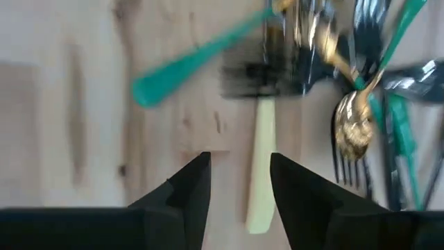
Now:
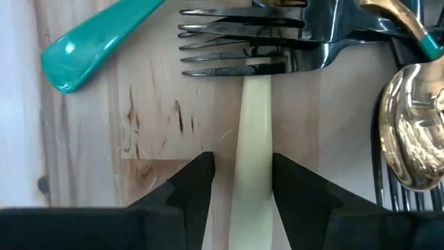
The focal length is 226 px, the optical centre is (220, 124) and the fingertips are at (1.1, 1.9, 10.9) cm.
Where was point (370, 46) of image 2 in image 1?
[330, 84]
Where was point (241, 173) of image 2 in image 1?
[256, 161]
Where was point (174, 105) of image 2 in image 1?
[214, 114]
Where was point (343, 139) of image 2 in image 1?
[314, 136]
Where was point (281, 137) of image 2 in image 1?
[279, 135]
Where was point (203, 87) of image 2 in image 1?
[233, 103]
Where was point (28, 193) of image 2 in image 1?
[112, 176]
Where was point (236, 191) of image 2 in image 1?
[254, 173]
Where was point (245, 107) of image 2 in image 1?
[259, 117]
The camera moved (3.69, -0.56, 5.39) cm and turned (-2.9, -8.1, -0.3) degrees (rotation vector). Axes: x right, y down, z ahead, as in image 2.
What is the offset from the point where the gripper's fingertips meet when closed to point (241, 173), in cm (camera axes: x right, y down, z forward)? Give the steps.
Match in image 1: (256, 161)
Lens distortion: small
Without the rotation = (256, 161) rotated by (2.9, 8.1, 0.3) degrees = (289, 151)
Parallax in x = 289 − 241 = 48 px
Pixels from centre = 289 − 220 = 69 px
Depth = (focal length × move right − pixels from centre × move ahead) ÷ parallax = (226 × 3.69 − 69 × 5.39) ÷ 48 = (833.94 − 371.91) ÷ 48 = 462.03 ÷ 48 = 9.6 cm
Right of the camera = (x − centre x) × depth ÷ focal length = (241 − 220) × 9.6 ÷ 226 = 0.9 cm
Down from the camera = (y − centre y) × depth ÷ focal length = (173 − 124) × 9.6 ÷ 226 = 2.1 cm
Offset = (right, down, depth) − fingertips = (0.9, 2.1, 9.6) − (1.1, 1.9, 10.9) = (-0.2, 0.2, -1.3) cm
Between the fingers? yes
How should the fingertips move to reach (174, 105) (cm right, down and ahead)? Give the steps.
Match in image 1: (214, 114)
Lens distortion: small
Without the rotation = (214, 114) rotated by (2.9, 8.1, 0.3) degrees = (246, 102)
Parallax in x = 246 − 174 = 72 px
Pixels from centre = 246 − 220 = 26 px
Depth = (focal length × move right − pixels from centre × move ahead) ÷ parallax = (226 × 3.69 − 26 × 5.39) ÷ 72 = (833.94 − 140.14) ÷ 72 = 693.8 ÷ 72 = 9.6 cm
Right of the camera = (x − centre x) × depth ÷ focal length = (174 − 220) × 9.6 ÷ 226 = -2.0 cm
Down from the camera = (y − centre y) × depth ÷ focal length = (105 − 124) × 9.6 ÷ 226 = -0.8 cm
Offset = (right, down, depth) − fingertips = (-2.0, -0.8, 9.6) − (1.1, 1.9, 10.9) = (-3.1, -2.7, -1.3) cm
Between the fingers? no
